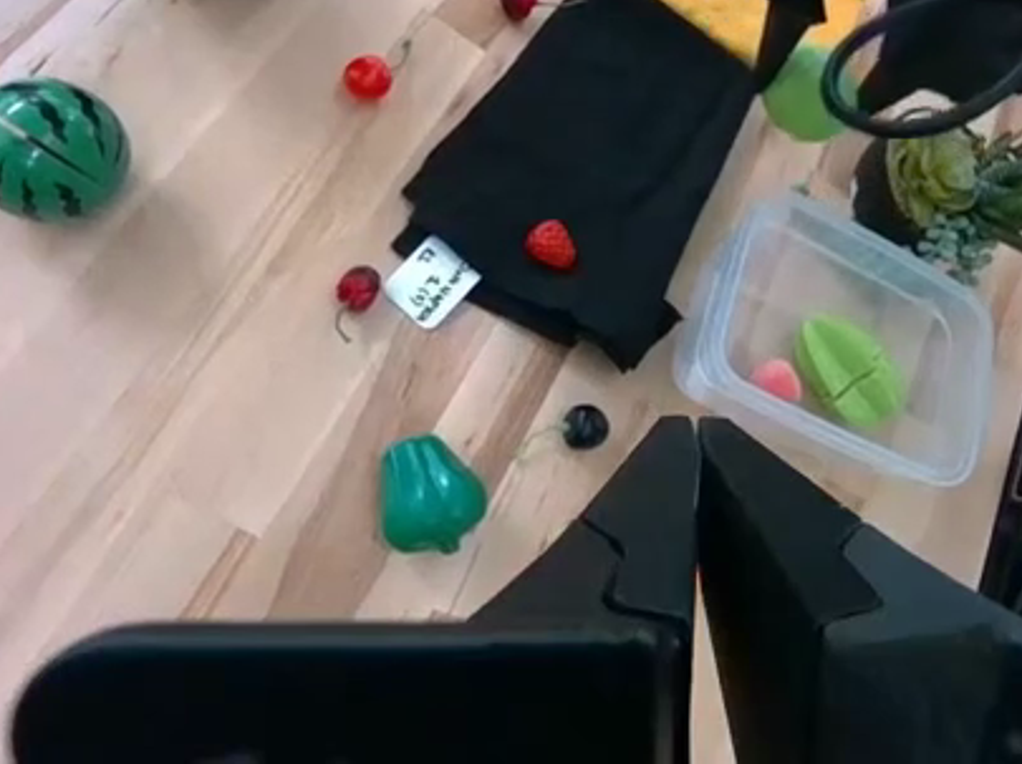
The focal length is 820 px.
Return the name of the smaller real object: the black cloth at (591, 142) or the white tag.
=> The white tag
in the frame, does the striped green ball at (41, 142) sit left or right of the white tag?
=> Left
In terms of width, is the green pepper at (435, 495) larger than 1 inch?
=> Yes
